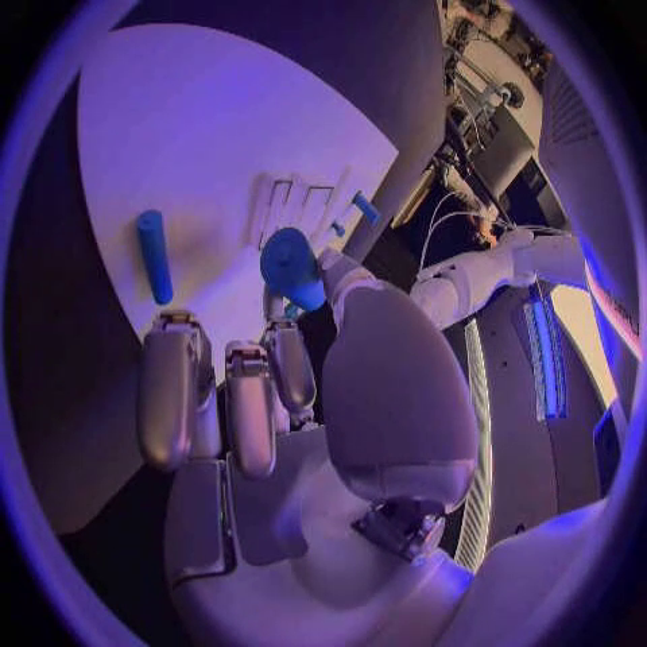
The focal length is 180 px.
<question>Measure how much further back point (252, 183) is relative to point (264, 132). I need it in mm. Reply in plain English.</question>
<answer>Point (252, 183) is farther by 22 millimetres.</answer>
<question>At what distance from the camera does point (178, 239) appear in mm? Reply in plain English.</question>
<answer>About 89 millimetres from the camera.</answer>
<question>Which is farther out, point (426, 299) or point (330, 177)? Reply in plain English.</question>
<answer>Point (426, 299) is further away.</answer>
